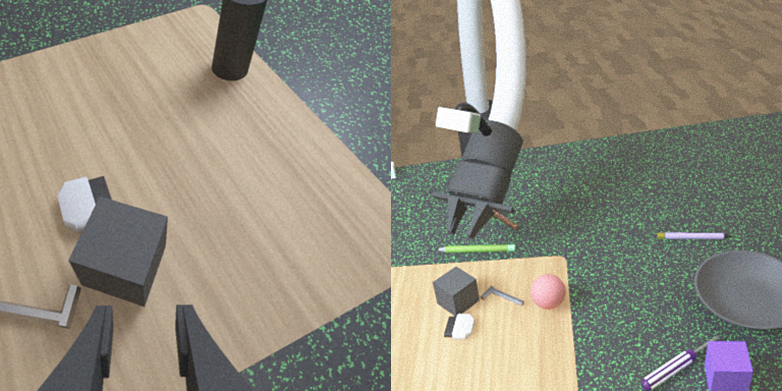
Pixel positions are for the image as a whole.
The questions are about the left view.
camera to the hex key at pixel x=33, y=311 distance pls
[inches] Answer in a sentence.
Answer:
The hex key at pixel x=33, y=311 lies at roughly 7.1 in from the camera.
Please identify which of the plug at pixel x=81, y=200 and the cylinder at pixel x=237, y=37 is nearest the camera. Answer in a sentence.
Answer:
Comparing how far the plug at pixel x=81, y=200 and the cylinder at pixel x=237, y=37 are from the camera, the nearer is the plug.
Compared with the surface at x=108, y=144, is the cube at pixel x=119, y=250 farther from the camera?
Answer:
no
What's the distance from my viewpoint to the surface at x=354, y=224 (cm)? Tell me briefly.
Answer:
The surface at x=354, y=224 sits 23.6 cm from the camera.
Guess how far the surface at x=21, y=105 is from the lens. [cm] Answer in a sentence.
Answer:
The z-distance from the camera to the surface at x=21, y=105 is 26.2 cm.
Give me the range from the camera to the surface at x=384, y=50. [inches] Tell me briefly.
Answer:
The depth of the surface at x=384, y=50 is 13.0 in.
